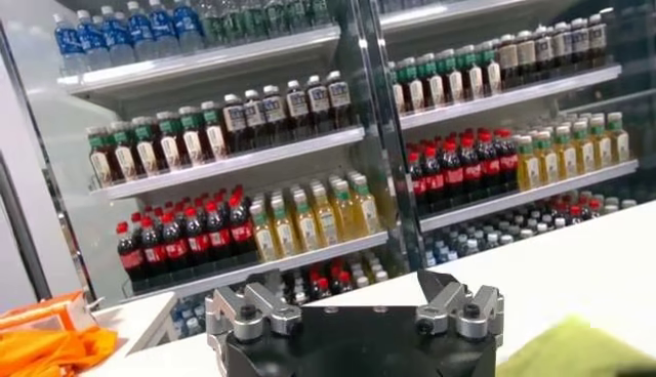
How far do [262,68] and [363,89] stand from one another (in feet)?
1.50

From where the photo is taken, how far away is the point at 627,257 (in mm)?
529

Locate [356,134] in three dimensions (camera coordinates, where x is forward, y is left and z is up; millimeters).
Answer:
(1094, -90, 191)

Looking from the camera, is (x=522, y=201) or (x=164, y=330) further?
(x=522, y=201)

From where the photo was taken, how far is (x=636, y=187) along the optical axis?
4.237ft

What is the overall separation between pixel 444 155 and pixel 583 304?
0.79 meters

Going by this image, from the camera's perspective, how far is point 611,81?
126.5 centimetres

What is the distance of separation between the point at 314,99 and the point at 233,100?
258 millimetres

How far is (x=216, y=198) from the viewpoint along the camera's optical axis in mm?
1208

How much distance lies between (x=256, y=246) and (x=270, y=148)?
0.33 meters

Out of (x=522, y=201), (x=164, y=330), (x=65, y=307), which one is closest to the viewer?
(x=65, y=307)

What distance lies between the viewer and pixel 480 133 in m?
1.23

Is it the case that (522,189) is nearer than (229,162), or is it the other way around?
(229,162)

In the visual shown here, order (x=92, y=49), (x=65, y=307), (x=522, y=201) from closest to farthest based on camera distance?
(x=65, y=307) → (x=92, y=49) → (x=522, y=201)

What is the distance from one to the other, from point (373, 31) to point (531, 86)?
2.064 ft

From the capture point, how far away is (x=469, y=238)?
1.30 m

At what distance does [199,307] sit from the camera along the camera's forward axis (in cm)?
118.7

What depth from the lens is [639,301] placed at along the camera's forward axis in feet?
1.40

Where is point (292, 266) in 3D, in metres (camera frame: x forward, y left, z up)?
(1.105, 0.116, -0.238)

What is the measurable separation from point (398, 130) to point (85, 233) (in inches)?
39.57

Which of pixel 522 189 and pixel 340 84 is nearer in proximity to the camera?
pixel 340 84

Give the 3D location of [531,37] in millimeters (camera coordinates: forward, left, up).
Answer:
(1171, -711, 547)

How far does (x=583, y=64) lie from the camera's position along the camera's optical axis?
48.01 inches
